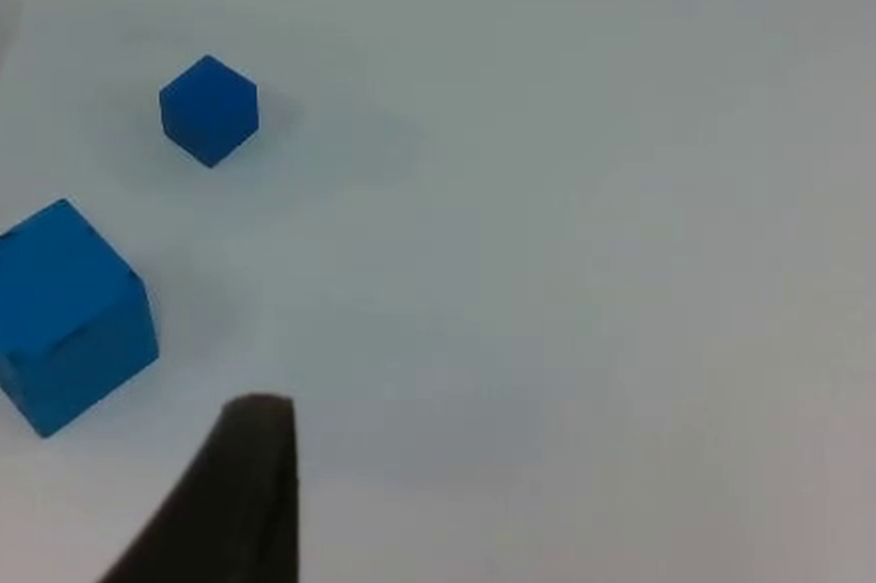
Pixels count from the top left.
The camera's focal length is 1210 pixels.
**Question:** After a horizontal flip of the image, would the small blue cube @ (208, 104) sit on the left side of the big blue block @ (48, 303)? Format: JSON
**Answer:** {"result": "yes"}

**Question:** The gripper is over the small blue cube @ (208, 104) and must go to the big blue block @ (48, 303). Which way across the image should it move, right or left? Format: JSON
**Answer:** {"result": "left"}

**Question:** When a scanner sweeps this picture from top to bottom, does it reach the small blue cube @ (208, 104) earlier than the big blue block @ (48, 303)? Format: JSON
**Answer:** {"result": "yes"}

